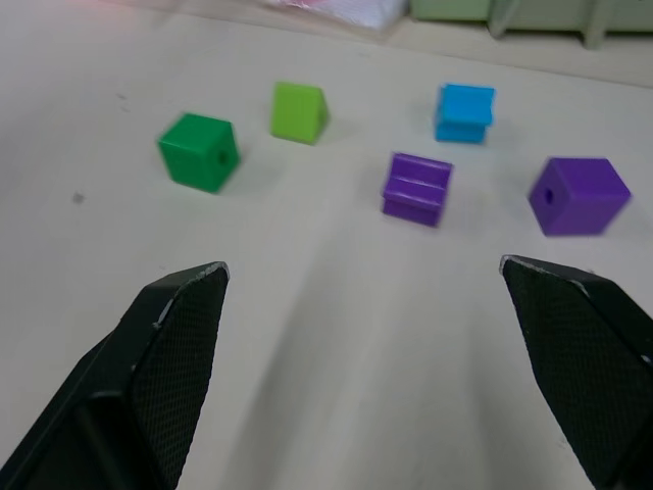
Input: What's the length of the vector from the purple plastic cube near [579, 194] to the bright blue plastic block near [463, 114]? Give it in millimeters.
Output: 83
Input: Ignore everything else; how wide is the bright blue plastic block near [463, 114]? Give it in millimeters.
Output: 32
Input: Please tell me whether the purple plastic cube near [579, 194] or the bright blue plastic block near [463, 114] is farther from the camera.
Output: bright blue plastic block
